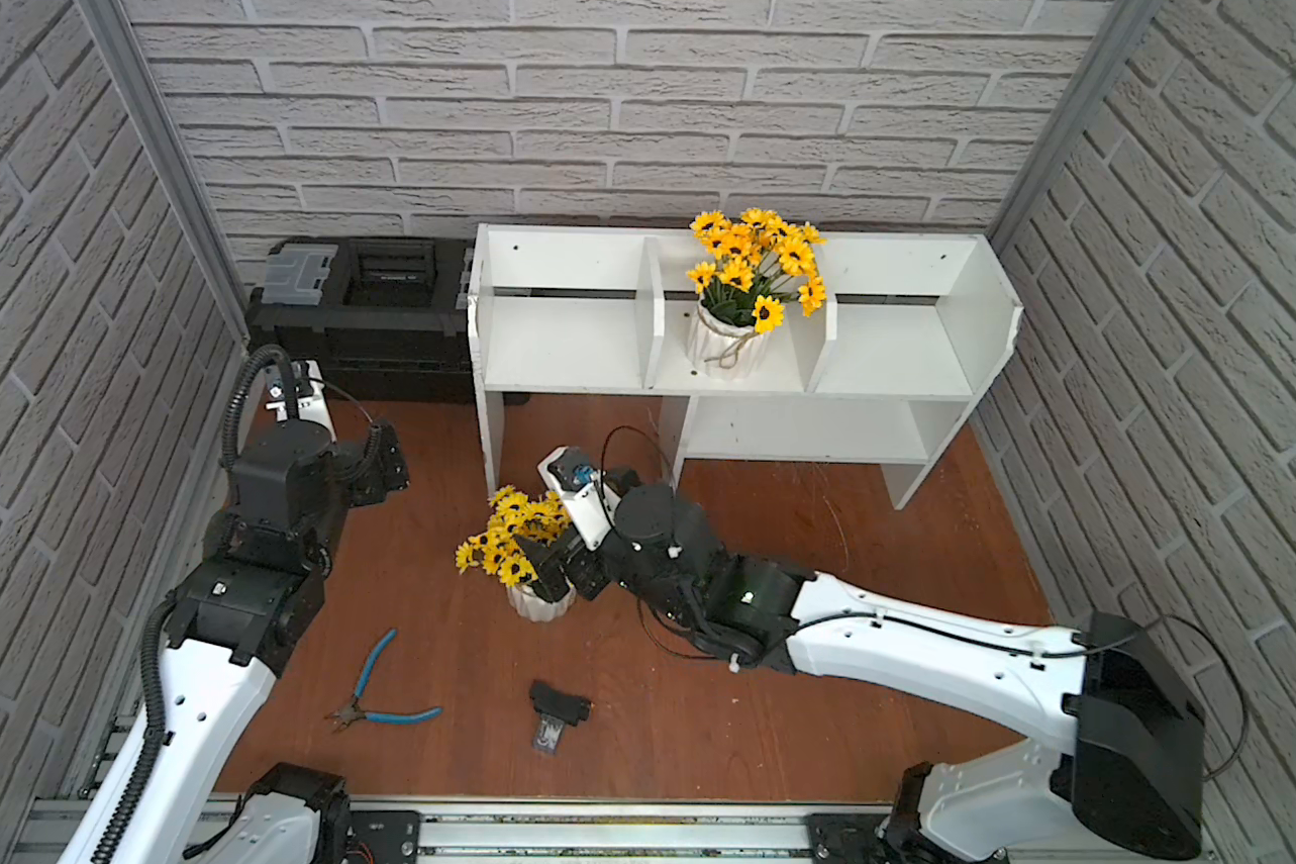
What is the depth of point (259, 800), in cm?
63.8
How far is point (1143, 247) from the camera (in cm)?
85.0
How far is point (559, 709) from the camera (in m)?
0.841
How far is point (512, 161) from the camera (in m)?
1.044
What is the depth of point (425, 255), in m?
1.031
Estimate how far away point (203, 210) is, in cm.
107.3
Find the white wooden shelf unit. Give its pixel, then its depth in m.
(907, 328), 0.902 m
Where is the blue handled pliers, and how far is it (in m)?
(354, 713), 0.840 m
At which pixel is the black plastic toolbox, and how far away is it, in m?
(372, 318), 1.010 m
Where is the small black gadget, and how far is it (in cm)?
(556, 712), 83.5 cm
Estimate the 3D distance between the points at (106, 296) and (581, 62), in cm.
65.2
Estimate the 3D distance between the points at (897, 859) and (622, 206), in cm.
86.0
